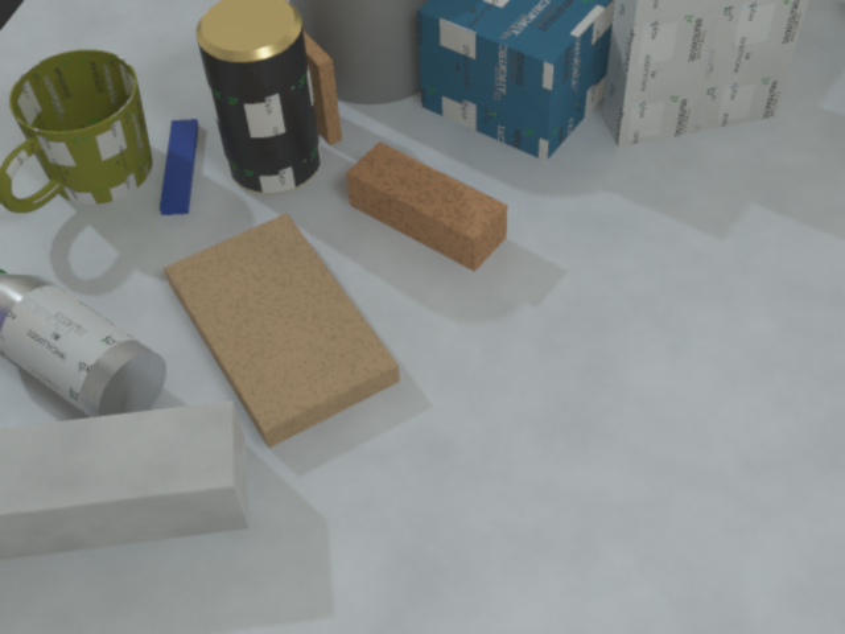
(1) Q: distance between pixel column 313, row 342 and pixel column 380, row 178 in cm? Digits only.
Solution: 12.8
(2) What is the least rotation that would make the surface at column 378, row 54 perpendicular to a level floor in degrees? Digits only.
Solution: 2
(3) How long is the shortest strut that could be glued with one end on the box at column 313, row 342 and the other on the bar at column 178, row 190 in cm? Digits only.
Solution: 5.2
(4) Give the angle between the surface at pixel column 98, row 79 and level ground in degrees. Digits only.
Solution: 85
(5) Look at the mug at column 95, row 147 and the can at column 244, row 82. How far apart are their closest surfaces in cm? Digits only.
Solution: 4.9
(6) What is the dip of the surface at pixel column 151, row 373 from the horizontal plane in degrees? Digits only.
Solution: 90
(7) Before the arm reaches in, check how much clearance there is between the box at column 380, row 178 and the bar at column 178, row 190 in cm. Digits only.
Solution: 11.0
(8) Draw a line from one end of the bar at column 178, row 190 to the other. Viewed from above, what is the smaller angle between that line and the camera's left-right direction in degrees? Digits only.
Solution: 87
